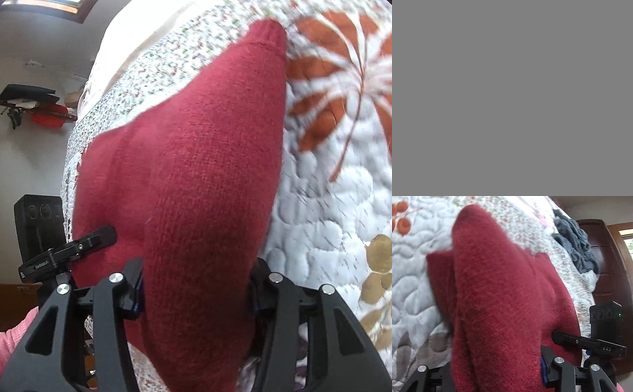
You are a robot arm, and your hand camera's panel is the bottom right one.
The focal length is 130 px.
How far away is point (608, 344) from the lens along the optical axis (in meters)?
0.11

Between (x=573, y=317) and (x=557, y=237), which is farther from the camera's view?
(x=557, y=237)

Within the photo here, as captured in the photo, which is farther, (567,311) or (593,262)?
(593,262)

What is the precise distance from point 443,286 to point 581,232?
1.01 meters

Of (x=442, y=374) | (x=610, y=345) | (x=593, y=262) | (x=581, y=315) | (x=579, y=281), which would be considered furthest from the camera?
(x=593, y=262)

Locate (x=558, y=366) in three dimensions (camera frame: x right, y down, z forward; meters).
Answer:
(0.028, 0.042, 0.061)

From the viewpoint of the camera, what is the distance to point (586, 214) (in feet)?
4.07

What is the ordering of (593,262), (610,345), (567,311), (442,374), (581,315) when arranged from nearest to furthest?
(442,374) → (610,345) → (567,311) → (581,315) → (593,262)

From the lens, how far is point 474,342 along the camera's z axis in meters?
0.05

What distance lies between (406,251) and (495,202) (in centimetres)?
24.5

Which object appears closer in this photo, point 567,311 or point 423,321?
point 423,321

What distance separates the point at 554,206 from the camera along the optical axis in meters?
0.82

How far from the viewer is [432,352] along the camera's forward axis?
83mm

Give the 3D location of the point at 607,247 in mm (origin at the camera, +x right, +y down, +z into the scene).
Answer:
(1038, -528, 1002)

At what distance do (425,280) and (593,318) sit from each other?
10.68 inches

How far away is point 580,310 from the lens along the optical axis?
23.05 inches

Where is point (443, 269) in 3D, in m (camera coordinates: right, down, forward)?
(-0.058, -0.022, 0.092)

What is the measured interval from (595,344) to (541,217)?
518 mm

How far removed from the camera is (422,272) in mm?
96

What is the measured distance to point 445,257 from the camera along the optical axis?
9.5 centimetres

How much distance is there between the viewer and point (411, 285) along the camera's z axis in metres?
0.09

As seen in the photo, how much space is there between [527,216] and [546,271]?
262 millimetres

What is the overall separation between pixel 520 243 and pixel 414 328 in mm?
269
